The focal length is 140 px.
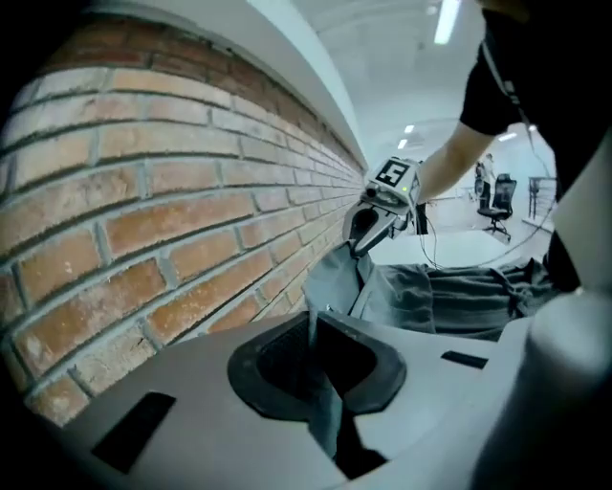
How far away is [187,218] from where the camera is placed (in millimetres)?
163

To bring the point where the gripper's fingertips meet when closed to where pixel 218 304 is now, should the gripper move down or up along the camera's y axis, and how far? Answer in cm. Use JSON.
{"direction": "down", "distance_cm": 4.1}

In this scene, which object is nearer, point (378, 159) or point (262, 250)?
point (262, 250)

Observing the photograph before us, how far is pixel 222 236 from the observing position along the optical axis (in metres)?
0.209

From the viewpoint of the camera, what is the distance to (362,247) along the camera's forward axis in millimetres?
232

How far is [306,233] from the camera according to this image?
0.441 m

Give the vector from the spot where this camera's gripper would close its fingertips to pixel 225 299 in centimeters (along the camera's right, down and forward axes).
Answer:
(-14.1, 3.5, 9.1)

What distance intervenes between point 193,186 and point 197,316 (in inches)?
7.32

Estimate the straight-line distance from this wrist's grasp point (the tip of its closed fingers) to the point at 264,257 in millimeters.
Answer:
204

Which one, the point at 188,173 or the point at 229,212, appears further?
the point at 229,212

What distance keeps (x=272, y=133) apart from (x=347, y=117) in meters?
0.667

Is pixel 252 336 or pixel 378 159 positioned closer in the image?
pixel 252 336

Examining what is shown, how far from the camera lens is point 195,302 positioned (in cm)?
16.0

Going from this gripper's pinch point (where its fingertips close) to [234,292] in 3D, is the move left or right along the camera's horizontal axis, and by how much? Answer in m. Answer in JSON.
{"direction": "left", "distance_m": 0.133}

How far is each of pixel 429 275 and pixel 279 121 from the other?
58.6 centimetres

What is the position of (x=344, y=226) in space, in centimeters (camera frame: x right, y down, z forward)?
(6.8, -3.3, 27.7)

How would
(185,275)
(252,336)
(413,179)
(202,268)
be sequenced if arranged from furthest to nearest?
(413,179) → (202,268) → (185,275) → (252,336)

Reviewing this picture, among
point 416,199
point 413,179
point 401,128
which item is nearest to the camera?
point 413,179

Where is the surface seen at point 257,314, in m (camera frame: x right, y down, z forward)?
(-0.099, 0.136, 0.251)

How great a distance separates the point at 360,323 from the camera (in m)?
0.085

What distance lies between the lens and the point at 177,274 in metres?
0.145

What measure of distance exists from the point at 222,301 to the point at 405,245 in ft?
2.004

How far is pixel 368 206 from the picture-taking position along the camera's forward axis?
0.266 m

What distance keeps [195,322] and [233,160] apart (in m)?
0.277

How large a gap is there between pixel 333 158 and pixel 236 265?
2.760ft

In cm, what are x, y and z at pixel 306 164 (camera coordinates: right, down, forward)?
(-1.2, -28.7, 48.4)

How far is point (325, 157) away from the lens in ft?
2.217
